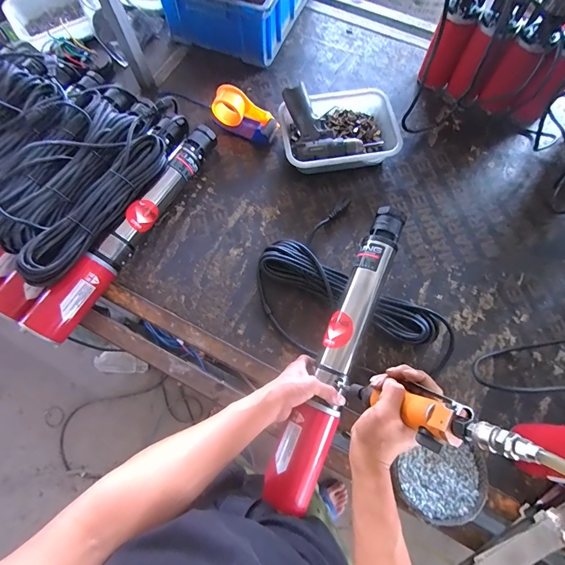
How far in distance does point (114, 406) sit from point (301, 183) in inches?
48.26

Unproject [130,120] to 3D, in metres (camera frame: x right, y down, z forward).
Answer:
(-0.308, -0.327, 0.694)

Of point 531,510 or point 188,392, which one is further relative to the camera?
point 188,392

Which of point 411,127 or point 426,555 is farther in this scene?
point 426,555

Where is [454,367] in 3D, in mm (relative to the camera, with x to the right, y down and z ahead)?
(318, 157, 635)

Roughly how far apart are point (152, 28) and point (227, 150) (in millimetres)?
472

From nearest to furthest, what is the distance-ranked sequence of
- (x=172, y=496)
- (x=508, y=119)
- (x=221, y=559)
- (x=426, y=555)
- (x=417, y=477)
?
(x=221, y=559) < (x=172, y=496) < (x=417, y=477) < (x=508, y=119) < (x=426, y=555)

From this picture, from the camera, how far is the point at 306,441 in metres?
0.521

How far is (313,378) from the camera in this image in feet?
1.684

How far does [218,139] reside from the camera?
809 millimetres

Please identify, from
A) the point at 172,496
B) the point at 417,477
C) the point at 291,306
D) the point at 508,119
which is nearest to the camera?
the point at 172,496

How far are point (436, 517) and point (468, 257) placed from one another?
1.545ft

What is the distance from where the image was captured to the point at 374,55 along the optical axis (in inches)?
36.42

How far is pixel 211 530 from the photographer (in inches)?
12.94

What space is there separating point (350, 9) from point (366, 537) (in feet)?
4.282

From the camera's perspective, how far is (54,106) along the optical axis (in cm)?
69.3

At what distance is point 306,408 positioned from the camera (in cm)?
53.2

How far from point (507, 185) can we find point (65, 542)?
0.943 metres

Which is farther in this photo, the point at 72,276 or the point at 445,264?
the point at 445,264

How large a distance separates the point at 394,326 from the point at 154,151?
0.563 metres

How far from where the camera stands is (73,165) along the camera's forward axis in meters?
0.659

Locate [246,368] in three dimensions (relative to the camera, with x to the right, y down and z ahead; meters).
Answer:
(-0.068, 0.160, 0.638)

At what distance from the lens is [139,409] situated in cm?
141.4
